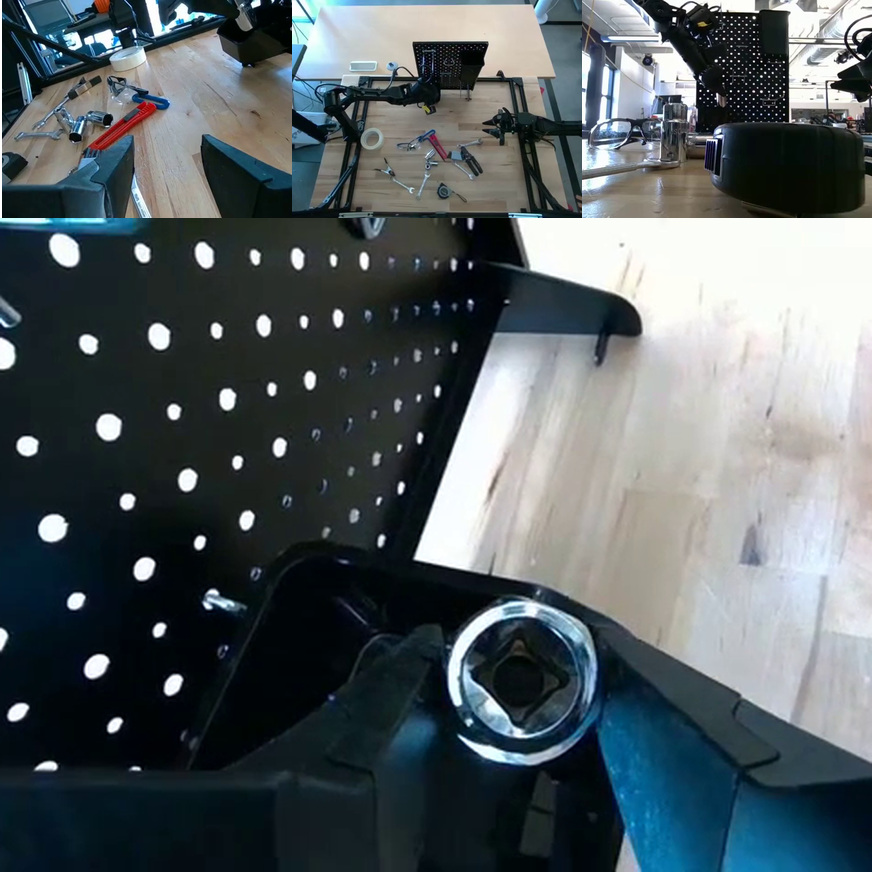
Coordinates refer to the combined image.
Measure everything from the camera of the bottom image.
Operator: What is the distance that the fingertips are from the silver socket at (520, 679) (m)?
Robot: Estimated at 0.009 m.
